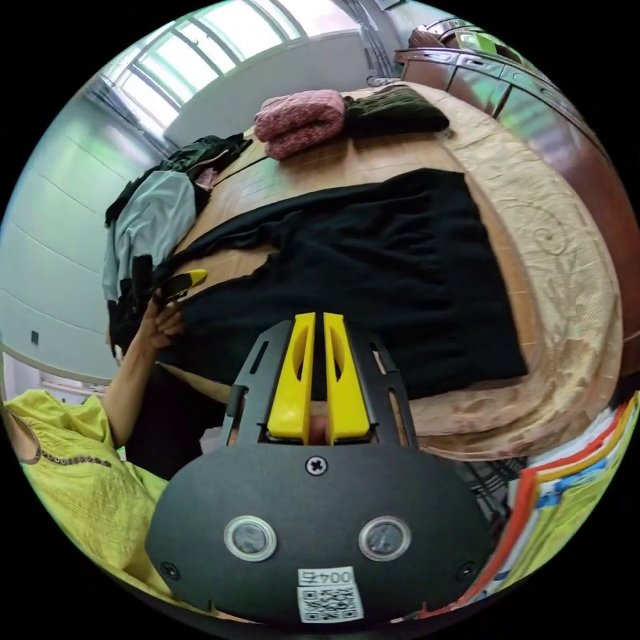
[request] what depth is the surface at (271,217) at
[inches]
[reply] About 14.0 in from the camera.
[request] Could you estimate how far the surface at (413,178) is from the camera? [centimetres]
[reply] It's 24.0 cm away.
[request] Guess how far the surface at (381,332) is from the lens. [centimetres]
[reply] The camera is 21.4 cm from the surface at (381,332).
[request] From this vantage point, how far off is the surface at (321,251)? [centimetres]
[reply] Maybe 28.2 cm.
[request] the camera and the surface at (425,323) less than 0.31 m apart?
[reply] yes
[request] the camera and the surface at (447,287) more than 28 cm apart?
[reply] no
